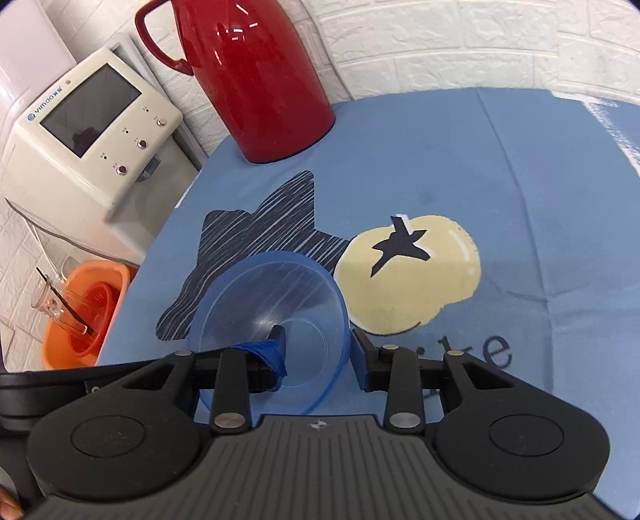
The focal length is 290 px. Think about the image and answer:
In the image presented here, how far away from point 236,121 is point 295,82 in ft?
0.279

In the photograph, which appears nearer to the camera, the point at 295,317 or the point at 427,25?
the point at 295,317

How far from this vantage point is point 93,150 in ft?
1.021

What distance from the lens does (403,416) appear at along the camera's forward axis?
57 millimetres

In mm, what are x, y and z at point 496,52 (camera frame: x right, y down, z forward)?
(228, -269, 263)

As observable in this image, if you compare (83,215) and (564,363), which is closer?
(564,363)

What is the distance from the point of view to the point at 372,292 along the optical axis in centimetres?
20.6

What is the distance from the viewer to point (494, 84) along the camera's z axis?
0.303 metres

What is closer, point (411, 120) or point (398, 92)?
point (411, 120)

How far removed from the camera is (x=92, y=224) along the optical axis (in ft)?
1.272

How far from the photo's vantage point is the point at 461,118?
0.284 meters

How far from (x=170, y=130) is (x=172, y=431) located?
50.2 centimetres

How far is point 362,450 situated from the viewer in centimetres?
4.7

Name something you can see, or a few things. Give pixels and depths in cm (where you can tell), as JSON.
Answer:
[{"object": "tabletop", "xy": [460, 160], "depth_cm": 24.8}, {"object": "red jug", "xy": [255, 76], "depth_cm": 28.0}, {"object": "white brick wall", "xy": [479, 40], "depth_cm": 25.9}, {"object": "cream machine", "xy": [92, 135], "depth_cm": 30.9}, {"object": "dark striped star", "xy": [260, 236], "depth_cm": 28.0}, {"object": "orange tub", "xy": [56, 347]}]

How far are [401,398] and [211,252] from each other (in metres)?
0.266

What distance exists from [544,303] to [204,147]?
58.6 cm

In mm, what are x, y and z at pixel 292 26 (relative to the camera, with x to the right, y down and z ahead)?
(-31, -272, 267)

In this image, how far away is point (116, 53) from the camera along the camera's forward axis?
0.329m
